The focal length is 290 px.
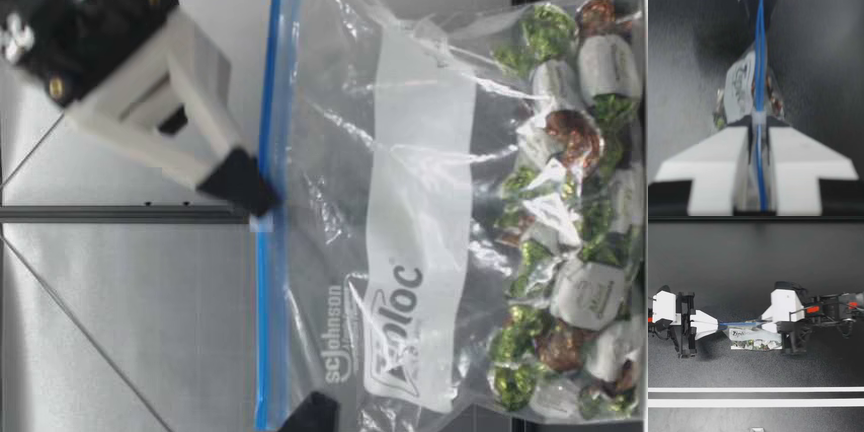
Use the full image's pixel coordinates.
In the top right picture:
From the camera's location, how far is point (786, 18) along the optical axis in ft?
1.111

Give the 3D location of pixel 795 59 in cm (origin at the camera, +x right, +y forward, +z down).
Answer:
(4.5, 32.6, -5.4)

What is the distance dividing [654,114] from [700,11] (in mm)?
128

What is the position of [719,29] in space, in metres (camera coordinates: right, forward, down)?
(-0.041, 0.325, -0.089)

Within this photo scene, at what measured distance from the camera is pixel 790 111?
1.011 ft

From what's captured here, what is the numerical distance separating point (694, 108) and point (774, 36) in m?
0.123

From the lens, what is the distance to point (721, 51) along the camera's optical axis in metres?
0.318

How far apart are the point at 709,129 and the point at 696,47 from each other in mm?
93

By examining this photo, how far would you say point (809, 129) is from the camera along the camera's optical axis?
0.305m

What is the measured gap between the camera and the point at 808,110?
1.019ft

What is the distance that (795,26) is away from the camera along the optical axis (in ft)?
1.106

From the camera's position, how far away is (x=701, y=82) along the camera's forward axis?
306mm

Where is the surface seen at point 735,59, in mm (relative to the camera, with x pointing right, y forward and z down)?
(-23, 317, -53)

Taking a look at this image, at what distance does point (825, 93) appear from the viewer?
1.044 ft

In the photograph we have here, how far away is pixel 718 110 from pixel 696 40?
0.280 ft

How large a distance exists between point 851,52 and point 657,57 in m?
0.220

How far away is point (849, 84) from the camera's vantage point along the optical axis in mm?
325

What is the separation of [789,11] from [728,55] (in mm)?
93
